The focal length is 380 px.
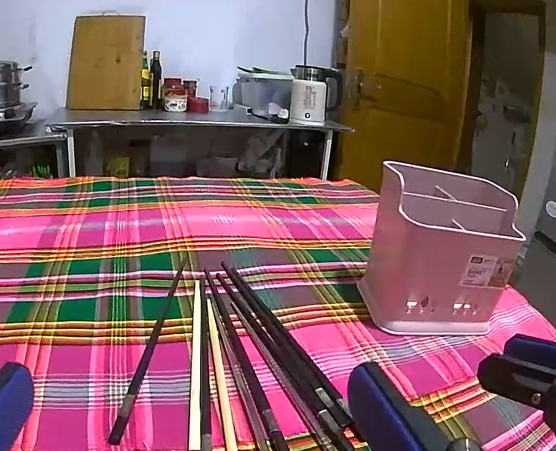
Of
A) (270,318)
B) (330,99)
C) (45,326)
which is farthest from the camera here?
(330,99)

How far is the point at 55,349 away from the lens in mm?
250

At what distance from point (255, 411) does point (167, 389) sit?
6.4 centimetres

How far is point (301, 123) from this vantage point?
1.452 metres

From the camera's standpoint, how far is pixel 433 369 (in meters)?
0.298

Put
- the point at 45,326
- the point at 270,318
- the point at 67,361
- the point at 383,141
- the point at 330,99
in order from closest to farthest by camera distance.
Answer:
the point at 67,361 → the point at 45,326 → the point at 270,318 → the point at 330,99 → the point at 383,141

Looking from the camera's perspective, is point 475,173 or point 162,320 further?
point 475,173

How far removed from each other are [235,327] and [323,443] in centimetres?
12.9

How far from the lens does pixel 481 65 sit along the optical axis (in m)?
3.047

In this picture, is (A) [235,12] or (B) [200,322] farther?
(A) [235,12]

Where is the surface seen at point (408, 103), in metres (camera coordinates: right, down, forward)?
(0.669, -0.600, 1.766)

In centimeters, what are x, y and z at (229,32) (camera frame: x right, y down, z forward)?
(-18.2, -90.7, 163.8)

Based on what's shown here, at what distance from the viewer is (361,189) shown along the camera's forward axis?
795 millimetres

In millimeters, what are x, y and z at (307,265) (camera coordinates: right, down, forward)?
(35, 45, 440)

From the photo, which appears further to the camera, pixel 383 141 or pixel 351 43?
pixel 383 141

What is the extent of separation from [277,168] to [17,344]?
5.276ft

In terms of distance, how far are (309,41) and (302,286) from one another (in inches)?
68.67

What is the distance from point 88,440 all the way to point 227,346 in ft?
0.432

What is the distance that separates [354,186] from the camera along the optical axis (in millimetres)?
801

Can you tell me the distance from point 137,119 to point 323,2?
1.221m

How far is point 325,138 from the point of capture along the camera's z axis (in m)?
1.574

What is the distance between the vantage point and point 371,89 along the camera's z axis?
1644mm

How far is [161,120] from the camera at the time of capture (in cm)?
128.3
